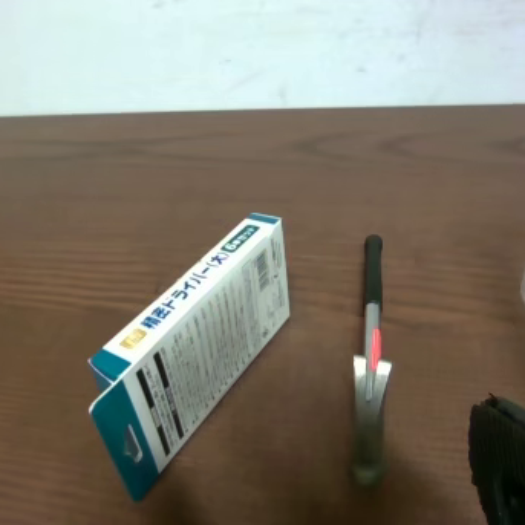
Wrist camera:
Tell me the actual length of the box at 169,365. Looks like 14.5 cm.
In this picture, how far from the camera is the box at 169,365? The depth is 23.0 cm.
